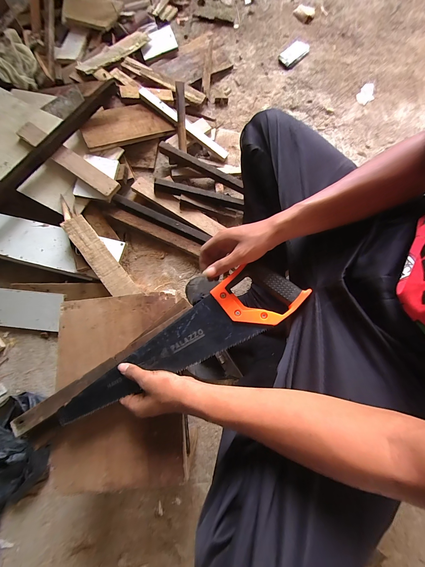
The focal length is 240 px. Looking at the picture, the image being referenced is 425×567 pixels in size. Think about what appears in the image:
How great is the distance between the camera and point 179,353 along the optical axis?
38.6 cm

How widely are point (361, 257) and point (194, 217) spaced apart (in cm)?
47.7

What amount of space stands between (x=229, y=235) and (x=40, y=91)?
0.934 metres

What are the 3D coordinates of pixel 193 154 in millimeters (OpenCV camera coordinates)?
(-64, -441, 809)

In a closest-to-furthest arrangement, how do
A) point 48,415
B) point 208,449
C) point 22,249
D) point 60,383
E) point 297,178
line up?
1. point 48,415
2. point 60,383
3. point 297,178
4. point 208,449
5. point 22,249

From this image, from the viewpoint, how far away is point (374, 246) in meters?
0.357

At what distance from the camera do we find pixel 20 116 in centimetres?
72.2

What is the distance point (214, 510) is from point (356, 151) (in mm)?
1041

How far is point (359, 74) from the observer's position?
90.7cm

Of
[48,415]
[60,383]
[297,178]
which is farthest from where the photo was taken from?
[297,178]

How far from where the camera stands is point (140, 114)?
29.96 inches

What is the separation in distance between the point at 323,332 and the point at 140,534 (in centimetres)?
62.9

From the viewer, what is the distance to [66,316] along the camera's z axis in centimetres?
45.1

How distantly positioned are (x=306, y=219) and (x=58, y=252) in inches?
25.26

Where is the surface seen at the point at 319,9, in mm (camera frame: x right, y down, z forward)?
(451, -1148, 993)

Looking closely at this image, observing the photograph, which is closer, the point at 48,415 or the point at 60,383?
the point at 48,415

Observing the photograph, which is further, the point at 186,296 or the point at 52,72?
the point at 52,72

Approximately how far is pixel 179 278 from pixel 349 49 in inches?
44.77

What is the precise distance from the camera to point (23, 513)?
55.8 cm

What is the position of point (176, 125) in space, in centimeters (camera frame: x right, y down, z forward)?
(-12.1, -53.2, 79.6)

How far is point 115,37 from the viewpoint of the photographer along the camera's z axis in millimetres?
917

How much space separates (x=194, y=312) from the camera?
1.318 ft

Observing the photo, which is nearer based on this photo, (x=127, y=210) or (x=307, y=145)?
(x=307, y=145)
